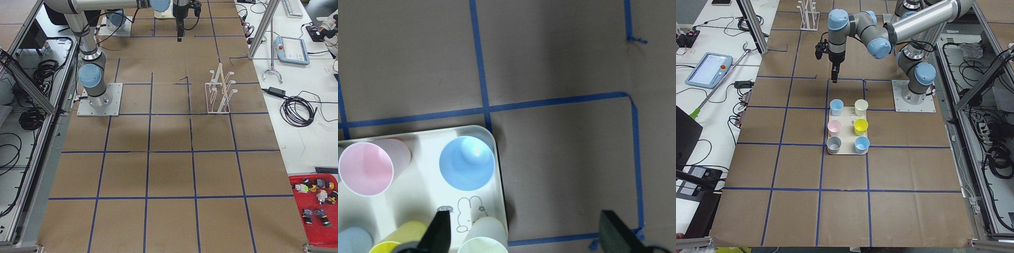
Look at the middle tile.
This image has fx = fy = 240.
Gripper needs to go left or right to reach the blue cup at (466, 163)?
Left.
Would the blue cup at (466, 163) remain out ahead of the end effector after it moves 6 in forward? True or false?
True.
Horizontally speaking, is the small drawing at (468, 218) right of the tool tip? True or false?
False.
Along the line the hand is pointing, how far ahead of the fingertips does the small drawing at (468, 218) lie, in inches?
About 9.9 in.
